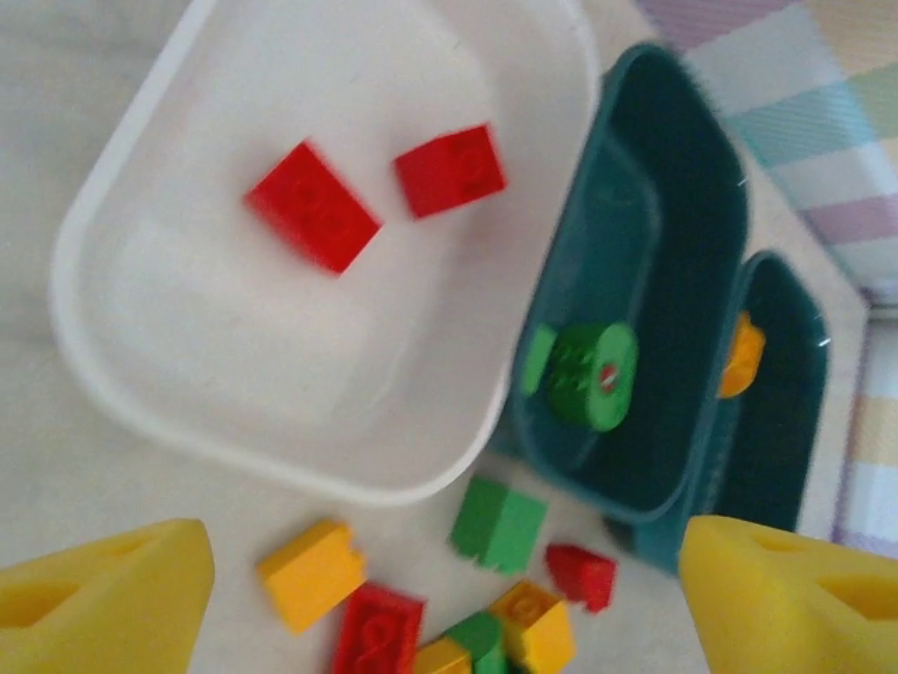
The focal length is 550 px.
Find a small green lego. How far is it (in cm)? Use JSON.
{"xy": [500, 520], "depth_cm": 27.9}
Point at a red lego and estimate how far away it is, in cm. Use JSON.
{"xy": [300, 197], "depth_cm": 22.2}
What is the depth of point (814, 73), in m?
0.431
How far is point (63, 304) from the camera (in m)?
0.140
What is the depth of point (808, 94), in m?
0.451
